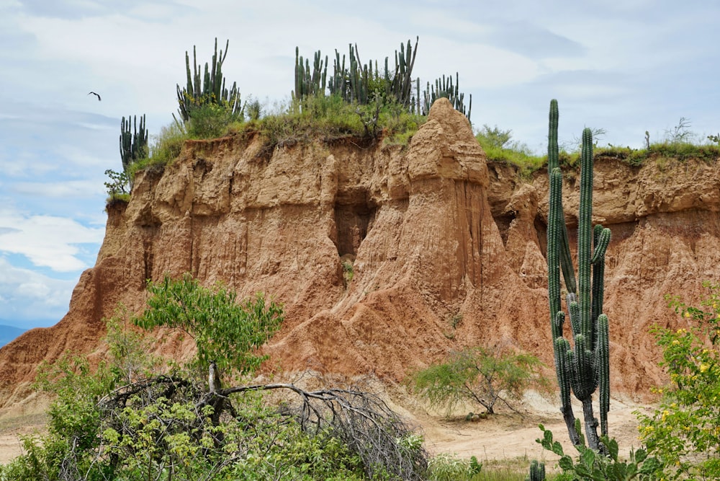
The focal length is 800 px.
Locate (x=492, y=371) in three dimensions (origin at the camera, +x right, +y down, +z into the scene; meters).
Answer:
(3.73, 3.68, 22.59)

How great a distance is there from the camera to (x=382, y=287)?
27141 mm

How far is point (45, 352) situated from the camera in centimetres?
3356

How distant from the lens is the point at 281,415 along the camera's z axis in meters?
12.8

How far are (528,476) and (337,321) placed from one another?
37.6 feet

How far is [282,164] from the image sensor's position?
3147 centimetres

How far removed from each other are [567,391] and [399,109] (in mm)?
21942

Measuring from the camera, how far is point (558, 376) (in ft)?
43.3

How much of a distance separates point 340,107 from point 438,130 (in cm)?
638

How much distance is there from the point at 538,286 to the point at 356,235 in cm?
723

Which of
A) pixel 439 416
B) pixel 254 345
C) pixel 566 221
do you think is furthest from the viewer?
pixel 566 221

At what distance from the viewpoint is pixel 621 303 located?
2938cm

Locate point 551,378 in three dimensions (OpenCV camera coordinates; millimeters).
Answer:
(5598, 4048, 23562)

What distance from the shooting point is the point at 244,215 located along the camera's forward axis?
32156 mm

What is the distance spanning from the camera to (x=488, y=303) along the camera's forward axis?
26969 millimetres

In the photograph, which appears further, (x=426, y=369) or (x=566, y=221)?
(x=566, y=221)

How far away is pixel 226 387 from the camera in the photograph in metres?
14.2

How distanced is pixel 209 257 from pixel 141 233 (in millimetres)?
4582

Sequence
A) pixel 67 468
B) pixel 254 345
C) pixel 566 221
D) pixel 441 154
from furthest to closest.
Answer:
1. pixel 566 221
2. pixel 441 154
3. pixel 254 345
4. pixel 67 468

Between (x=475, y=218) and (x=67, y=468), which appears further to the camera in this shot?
(x=475, y=218)

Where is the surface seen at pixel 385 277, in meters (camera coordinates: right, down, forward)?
(0.87, 1.28, 27.42)

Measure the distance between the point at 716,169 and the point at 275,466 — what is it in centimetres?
2465

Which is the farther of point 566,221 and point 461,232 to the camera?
point 566,221
